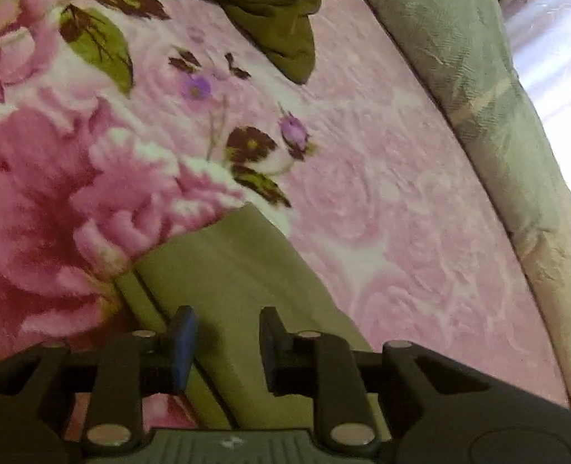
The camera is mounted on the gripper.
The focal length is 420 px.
The bed at column 379, row 205 and the folded olive garment at column 239, row 271 sit about 21cm from each other.
The depth at the bed at column 379, row 205 is 38cm.
The depth of point column 392, row 156 is 45cm.
The offset in depth of the rolled pale grey-green cover at column 451, row 25 relative to the floral blanket at column 33, row 205 is 47cm.
